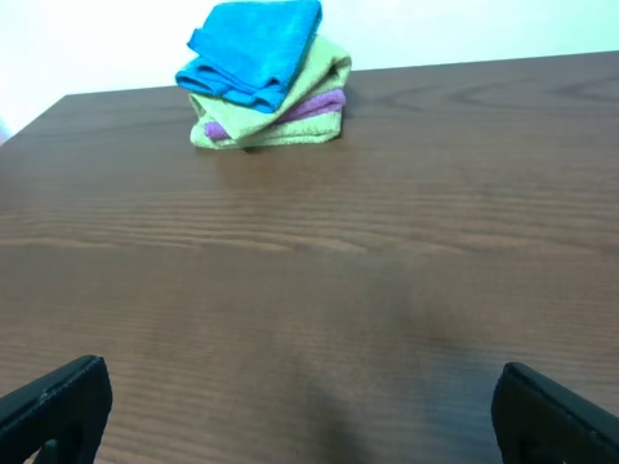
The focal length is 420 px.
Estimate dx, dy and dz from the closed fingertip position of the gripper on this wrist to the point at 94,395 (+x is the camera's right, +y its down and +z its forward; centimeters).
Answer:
(-4.3, 0.1, -0.6)

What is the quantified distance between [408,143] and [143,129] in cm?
33.8

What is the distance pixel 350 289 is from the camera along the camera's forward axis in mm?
298

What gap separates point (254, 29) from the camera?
439mm

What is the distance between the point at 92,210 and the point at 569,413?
0.437 m

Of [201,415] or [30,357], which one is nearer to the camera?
[201,415]

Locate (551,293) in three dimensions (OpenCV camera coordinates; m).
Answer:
(0.156, 0.040, 0.273)

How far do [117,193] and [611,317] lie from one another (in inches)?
17.04

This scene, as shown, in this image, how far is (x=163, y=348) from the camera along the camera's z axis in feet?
0.923

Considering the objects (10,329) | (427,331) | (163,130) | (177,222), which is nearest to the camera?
(427,331)

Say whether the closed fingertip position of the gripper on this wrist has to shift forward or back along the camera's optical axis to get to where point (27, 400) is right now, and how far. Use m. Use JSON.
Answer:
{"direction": "back", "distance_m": 0.026}

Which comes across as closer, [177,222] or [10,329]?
[10,329]

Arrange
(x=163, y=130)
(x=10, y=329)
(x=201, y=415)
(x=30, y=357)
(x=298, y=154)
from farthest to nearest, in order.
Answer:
(x=163, y=130) > (x=298, y=154) > (x=10, y=329) > (x=30, y=357) > (x=201, y=415)

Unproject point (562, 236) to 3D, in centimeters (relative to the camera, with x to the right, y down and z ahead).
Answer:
(18.4, 0.3, 30.7)

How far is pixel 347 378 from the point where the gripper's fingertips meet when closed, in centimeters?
16.4

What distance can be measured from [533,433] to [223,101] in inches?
15.64

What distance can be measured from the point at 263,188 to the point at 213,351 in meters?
0.177

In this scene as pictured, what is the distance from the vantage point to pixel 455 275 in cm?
29.4

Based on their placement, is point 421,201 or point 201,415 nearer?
point 201,415

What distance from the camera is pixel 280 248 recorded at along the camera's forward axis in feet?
1.109

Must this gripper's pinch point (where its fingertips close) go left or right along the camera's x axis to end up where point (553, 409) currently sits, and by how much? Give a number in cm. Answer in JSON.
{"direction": "right", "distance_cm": 4.7}

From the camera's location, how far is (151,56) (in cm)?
63.3

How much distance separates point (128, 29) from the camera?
612 millimetres

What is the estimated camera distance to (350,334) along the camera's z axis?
27.1 centimetres

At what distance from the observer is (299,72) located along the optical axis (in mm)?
428

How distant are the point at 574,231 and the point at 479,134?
148mm

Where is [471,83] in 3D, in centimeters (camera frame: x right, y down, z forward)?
(19.3, -17.8, 50.4)
